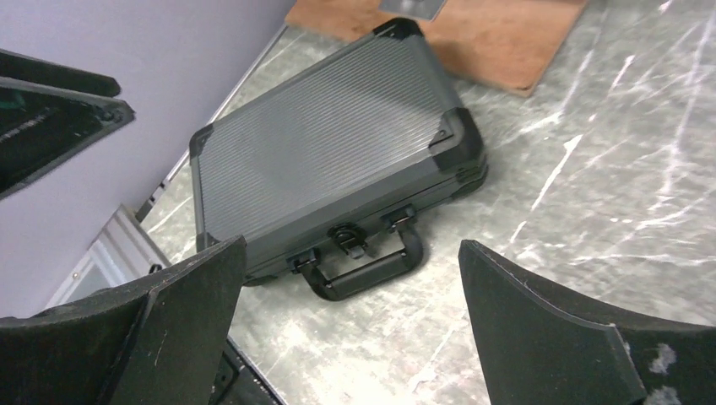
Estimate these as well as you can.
Measure the gap from the fingertips to the black handle at (398, 263). Tell me briefly.
Answer: 26.2cm.
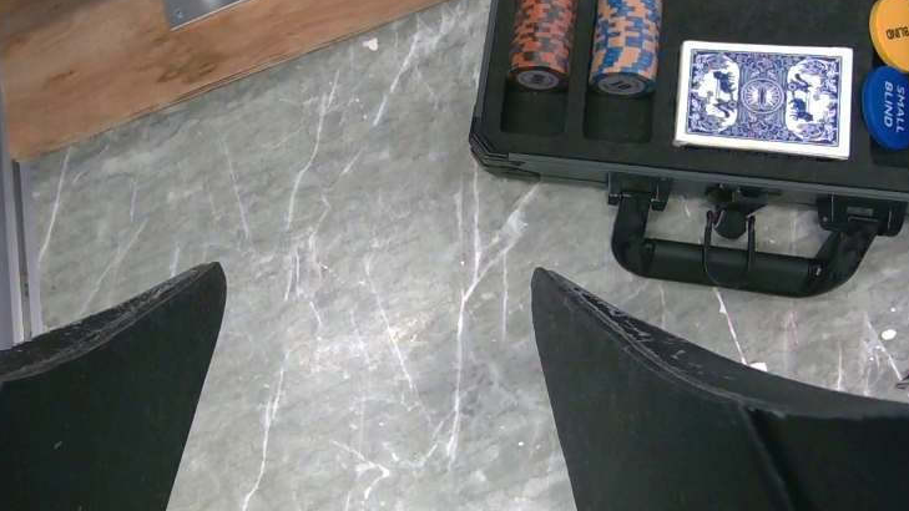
Measure the gap from the fingertips to the orange BIG BLIND button at (895, 18). Tell me briefly.
Answer: 36.7cm.
